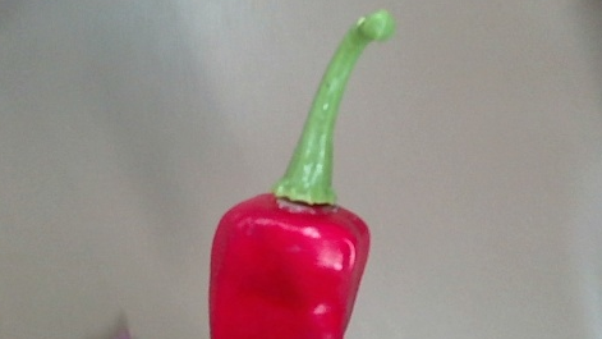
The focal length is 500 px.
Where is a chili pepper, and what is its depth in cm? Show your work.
Position in the image: (290, 251)
Edges: (211, 255), (362, 272)
Apparent size = √((362 - 211)² + (272 - 255)²) = 152 px
True size ≈ 3.6 cm
Depth = focal length × true size / apparent size = 500 × 3.6 / 152 = 11.8 cm
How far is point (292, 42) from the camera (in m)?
0.390
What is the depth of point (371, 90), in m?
0.396
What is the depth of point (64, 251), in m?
0.379
